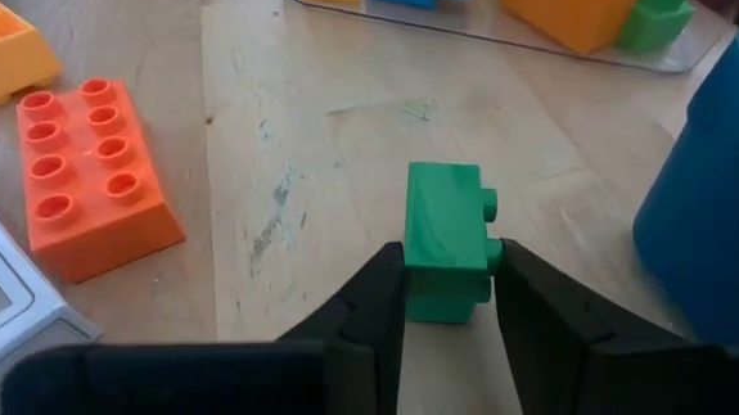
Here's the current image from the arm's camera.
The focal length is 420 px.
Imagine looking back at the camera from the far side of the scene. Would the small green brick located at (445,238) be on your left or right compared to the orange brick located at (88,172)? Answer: left
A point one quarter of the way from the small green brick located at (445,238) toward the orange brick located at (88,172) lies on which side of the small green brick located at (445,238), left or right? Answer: left
